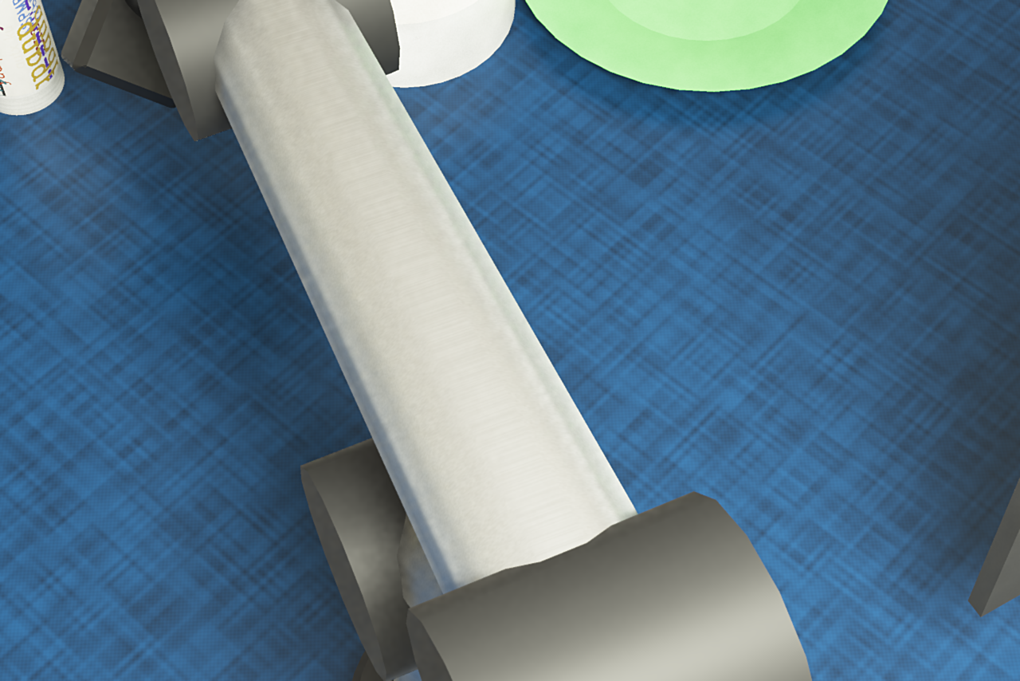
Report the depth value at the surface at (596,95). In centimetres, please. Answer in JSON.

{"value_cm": 99.5}

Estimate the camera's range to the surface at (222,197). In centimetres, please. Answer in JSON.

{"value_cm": 96.2}

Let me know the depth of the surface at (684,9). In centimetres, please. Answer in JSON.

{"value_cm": 102.2}

